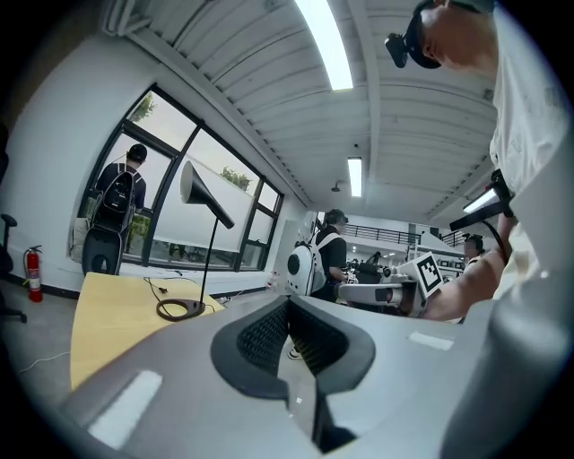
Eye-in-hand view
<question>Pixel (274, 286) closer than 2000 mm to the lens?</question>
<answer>no</answer>
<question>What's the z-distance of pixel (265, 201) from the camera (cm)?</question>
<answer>It's roughly 323.1 cm from the lens.</answer>
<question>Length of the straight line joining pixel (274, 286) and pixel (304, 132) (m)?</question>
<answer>The distance is about 3.188 m.</answer>
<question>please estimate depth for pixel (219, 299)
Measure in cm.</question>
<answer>Looks like 195.7 cm.</answer>
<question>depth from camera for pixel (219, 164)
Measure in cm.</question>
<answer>202.3 cm.</answer>
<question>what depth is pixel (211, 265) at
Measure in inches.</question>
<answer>86.7 in from the camera.</answer>
